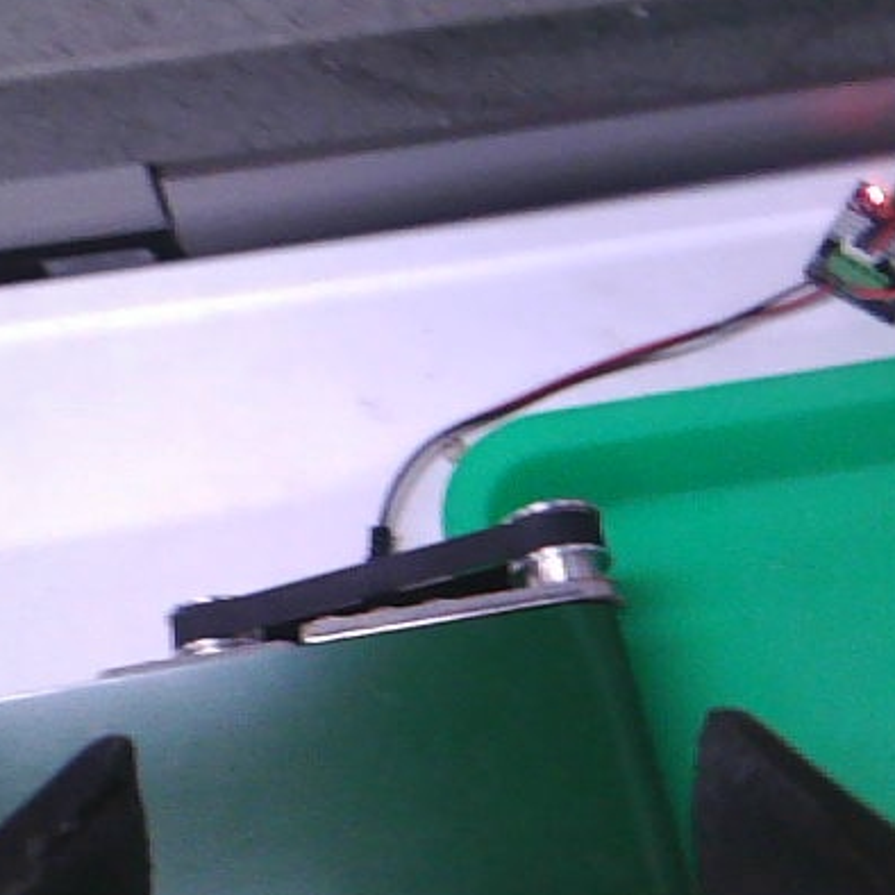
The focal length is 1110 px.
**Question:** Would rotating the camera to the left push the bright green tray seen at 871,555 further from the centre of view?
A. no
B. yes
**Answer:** B

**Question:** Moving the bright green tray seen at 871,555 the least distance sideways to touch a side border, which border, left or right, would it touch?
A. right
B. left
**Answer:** A

